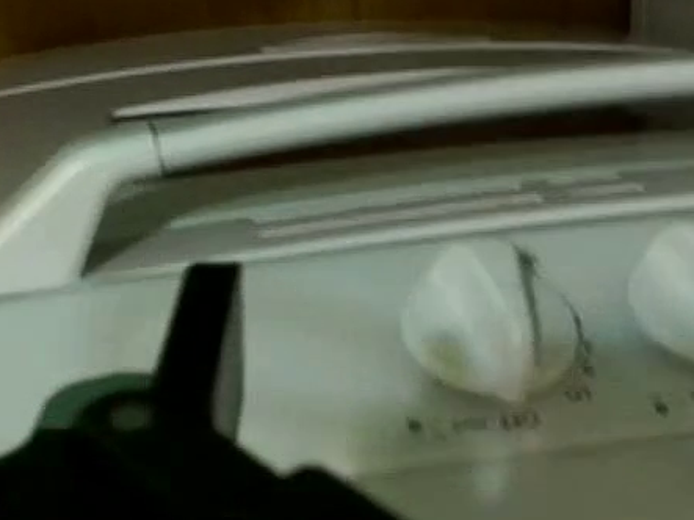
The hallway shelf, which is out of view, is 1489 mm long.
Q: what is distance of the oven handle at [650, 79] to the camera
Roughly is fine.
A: roughly 419 millimetres
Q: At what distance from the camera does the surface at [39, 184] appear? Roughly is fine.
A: roughly 385 millimetres
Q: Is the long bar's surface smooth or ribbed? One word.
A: Smooth
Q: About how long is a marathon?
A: A marathon is about 42.2 kilometres long.
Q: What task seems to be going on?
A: Operating a kitchen appliance
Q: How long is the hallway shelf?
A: The hallway shelf is 1489 mm long.
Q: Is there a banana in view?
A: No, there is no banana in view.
